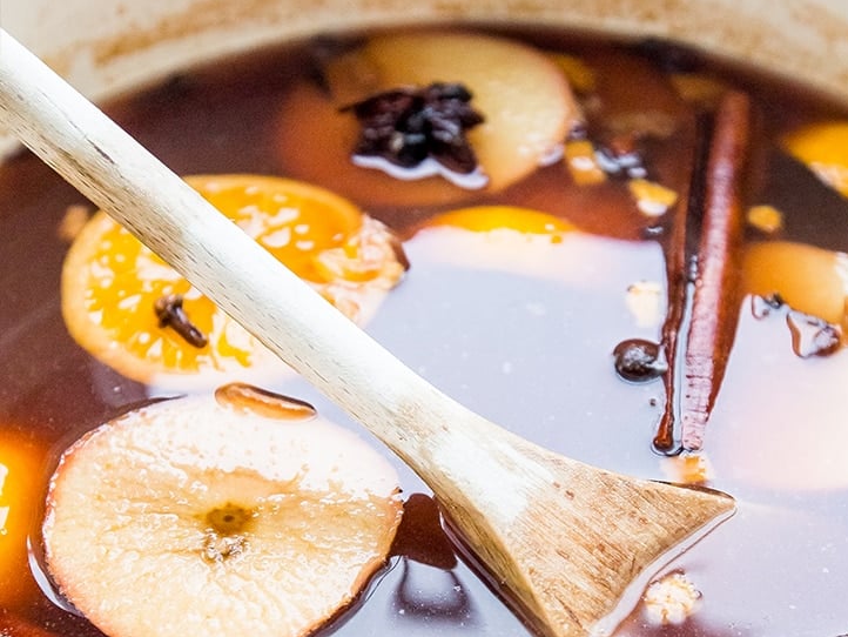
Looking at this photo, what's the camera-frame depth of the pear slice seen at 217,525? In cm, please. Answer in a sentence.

The depth of the pear slice seen at 217,525 is 34.9cm.

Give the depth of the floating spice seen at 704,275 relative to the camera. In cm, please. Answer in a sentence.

In this image, the depth of the floating spice seen at 704,275 is roughly 38.4cm.

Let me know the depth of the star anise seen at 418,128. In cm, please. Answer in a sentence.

From where the picture was taken, the star anise seen at 418,128 is about 41.5cm away.

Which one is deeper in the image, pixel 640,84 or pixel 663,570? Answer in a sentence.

Comparing pixel 640,84 and pixel 663,570, the more distant object is pixel 640,84.

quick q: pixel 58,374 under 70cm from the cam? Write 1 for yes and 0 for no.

1

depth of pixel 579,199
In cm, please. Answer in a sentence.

In this image, the depth of pixel 579,199 is roughly 40.7cm.

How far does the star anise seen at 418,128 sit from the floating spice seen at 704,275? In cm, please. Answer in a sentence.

The floating spice seen at 704,275 and the star anise seen at 418,128 are 7.2cm apart.

